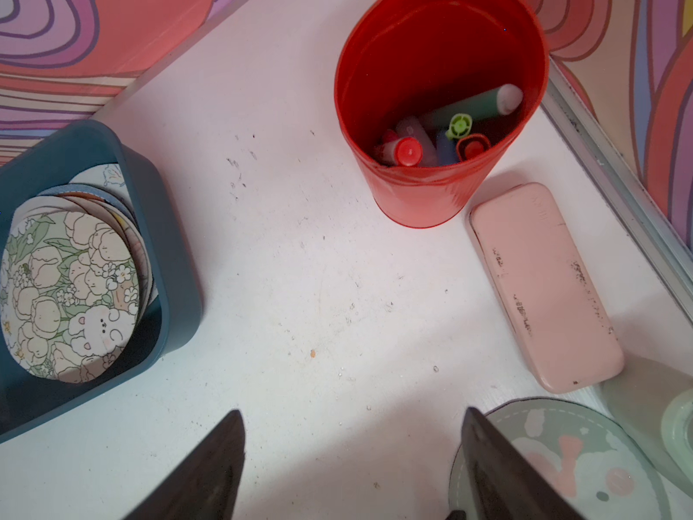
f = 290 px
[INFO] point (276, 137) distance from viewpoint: 13.4 in
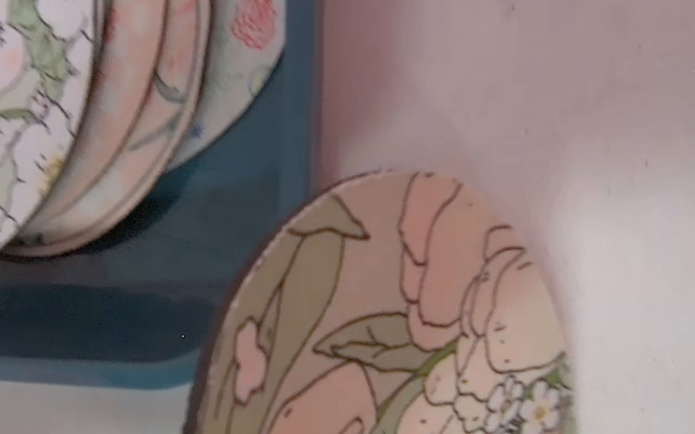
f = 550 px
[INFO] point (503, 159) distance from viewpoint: 8.3 in
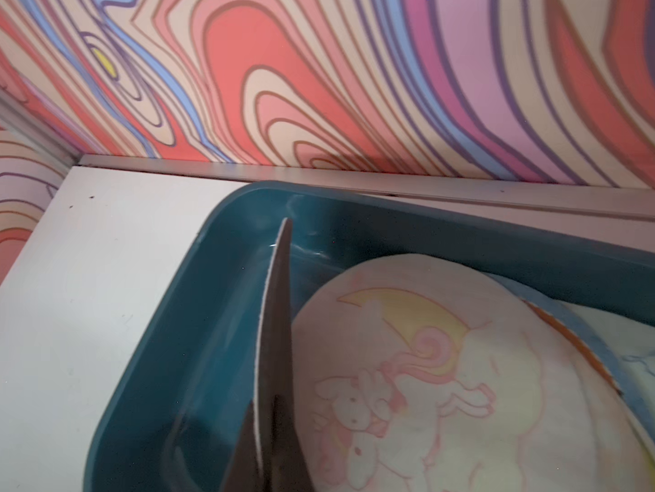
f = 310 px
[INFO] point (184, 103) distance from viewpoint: 11.9 in
